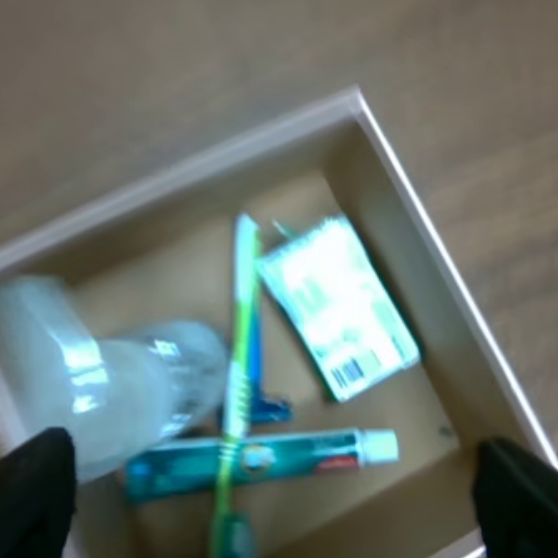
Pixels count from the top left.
what's the forward distance to the bottle seen at (128, 387) from the fingertips along the approach axis
(Unit: inches) Use a full sentence.
The remaining forward travel before the fingers are even with the bottle seen at (128, 387) is 2.4 inches.
left or right of the jaws: the bottle seen at (128, 387)
Tell me briefly.
The bottle seen at (128, 387) lies to the gripper's left.
